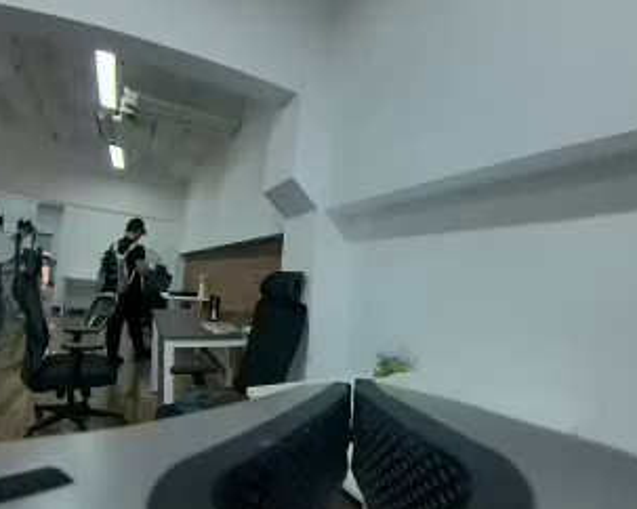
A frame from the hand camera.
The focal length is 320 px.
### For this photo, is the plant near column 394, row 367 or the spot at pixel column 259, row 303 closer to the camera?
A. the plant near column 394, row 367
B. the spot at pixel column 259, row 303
A

